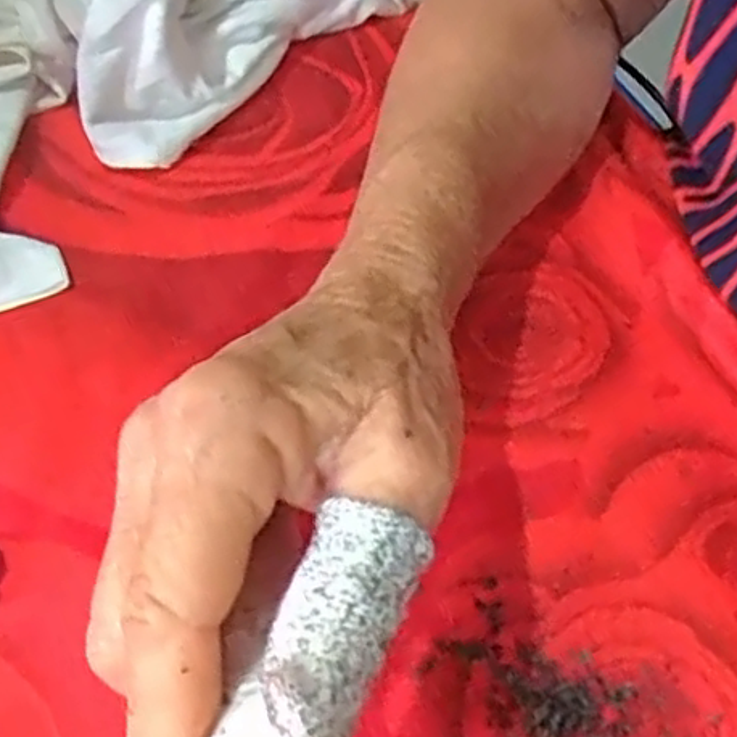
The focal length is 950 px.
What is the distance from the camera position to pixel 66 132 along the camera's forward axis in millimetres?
342

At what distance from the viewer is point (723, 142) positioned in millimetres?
305

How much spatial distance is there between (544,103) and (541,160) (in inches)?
0.70

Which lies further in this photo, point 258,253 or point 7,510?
point 258,253

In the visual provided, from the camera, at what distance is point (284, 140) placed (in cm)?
34.4

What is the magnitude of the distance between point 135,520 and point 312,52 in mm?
239

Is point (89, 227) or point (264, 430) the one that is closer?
point (264, 430)

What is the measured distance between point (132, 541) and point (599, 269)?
0.186 meters

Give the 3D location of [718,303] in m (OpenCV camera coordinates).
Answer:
(0.105, -0.020, 0.297)

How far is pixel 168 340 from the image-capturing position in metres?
0.292

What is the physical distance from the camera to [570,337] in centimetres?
29.9

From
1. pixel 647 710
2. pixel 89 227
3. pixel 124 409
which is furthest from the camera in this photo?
pixel 89 227

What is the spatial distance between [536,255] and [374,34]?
0.427 feet

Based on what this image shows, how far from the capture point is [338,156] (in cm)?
34.3

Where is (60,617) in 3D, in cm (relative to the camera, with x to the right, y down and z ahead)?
(-7.9, 6.4, 24.1)

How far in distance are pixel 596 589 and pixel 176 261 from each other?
0.162 metres

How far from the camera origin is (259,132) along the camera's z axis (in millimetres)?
346

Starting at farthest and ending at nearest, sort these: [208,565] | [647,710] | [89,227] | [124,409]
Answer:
[89,227] → [124,409] → [647,710] → [208,565]

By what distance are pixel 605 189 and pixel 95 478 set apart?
19.9 cm

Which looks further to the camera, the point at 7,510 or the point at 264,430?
the point at 7,510

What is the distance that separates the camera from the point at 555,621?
0.253 metres

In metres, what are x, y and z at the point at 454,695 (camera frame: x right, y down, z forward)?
(0.021, 0.081, 0.244)

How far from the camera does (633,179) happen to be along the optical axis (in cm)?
33.8
